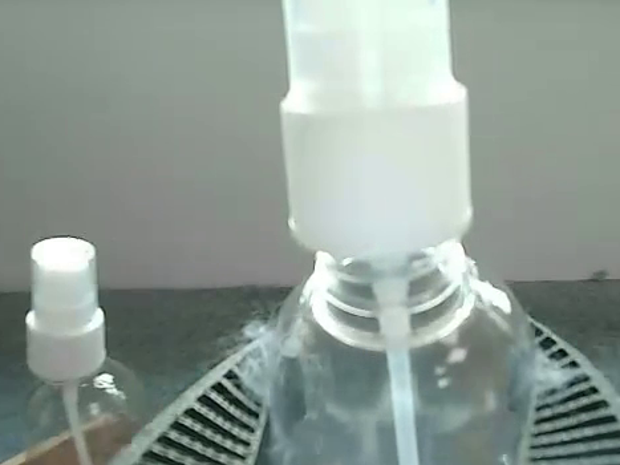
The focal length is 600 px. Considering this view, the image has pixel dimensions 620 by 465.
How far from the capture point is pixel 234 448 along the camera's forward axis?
3.42 inches

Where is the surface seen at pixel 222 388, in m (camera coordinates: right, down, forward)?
(-0.014, 0.025, 0.096)

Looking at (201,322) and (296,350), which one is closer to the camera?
(296,350)

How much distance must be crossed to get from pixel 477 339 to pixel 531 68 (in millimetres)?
357

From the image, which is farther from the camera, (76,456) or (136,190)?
(136,190)

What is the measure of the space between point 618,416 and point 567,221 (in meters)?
0.384

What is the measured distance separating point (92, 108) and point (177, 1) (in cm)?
9.0

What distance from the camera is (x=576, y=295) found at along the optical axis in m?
0.428

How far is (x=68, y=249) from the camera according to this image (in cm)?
19.1

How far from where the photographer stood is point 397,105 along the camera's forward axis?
0.218 feet

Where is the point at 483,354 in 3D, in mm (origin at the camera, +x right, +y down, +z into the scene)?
(24, 17, 82)

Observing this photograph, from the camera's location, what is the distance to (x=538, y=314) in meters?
0.409

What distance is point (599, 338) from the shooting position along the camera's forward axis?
0.379 m

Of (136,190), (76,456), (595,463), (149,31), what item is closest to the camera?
(595,463)

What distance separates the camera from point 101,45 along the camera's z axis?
0.387 meters

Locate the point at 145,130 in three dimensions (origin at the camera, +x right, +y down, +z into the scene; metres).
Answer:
(-0.110, -0.068, 0.409)

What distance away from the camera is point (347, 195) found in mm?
69

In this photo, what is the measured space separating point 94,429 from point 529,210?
0.336 m

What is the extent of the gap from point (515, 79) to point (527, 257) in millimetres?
134

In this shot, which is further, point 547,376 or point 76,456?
point 76,456

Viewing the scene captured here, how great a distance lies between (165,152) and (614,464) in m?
0.376

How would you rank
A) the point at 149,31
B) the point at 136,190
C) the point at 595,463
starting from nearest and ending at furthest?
the point at 595,463
the point at 149,31
the point at 136,190

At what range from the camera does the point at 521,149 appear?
41.4 cm
